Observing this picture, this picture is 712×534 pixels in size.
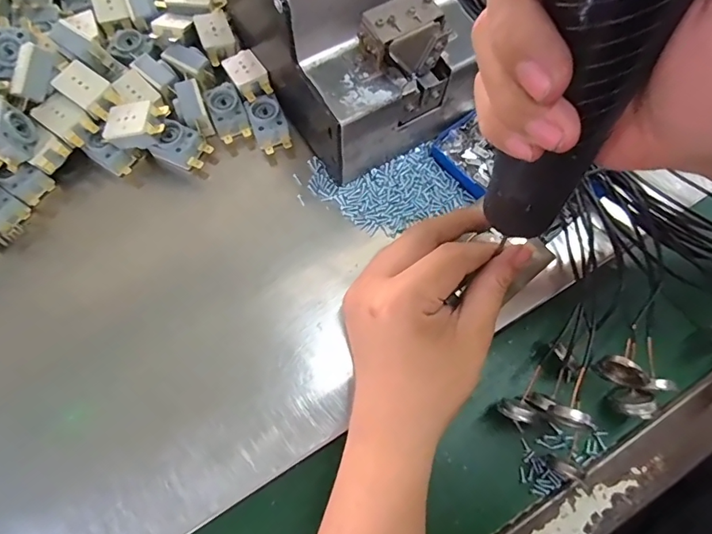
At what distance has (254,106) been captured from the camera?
1.138 feet

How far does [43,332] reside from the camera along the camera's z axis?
15.33 inches

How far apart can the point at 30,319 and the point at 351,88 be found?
0.336 meters

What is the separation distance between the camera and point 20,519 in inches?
10.48

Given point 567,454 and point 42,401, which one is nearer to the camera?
point 567,454

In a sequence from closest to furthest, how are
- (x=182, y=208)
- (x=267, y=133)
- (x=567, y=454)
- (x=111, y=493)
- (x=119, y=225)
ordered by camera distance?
(x=111, y=493), (x=567, y=454), (x=267, y=133), (x=119, y=225), (x=182, y=208)

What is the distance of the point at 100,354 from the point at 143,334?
0.052 meters

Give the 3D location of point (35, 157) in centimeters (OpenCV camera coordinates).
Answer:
(-23.5, -8.0, 32.5)

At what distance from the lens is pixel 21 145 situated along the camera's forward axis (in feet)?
1.031

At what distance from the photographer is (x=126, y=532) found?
0.271 meters

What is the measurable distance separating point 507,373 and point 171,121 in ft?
1.023

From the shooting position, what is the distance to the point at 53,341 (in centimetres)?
39.2

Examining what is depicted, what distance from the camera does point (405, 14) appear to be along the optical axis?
0.268 meters

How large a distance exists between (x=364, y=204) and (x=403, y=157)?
0.049 m

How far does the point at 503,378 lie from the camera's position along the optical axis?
1.059 ft

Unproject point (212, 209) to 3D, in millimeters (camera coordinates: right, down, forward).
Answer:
(-178, -72, 554)

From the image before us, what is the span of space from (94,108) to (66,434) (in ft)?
0.841

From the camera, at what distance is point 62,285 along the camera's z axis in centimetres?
41.8

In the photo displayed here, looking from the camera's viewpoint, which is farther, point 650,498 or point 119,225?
point 119,225

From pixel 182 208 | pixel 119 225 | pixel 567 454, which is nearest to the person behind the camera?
pixel 567 454

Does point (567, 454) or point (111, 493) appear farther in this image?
point (567, 454)

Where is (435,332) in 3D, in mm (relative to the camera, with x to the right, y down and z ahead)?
(41, 34, 234)

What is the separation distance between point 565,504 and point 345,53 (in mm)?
322
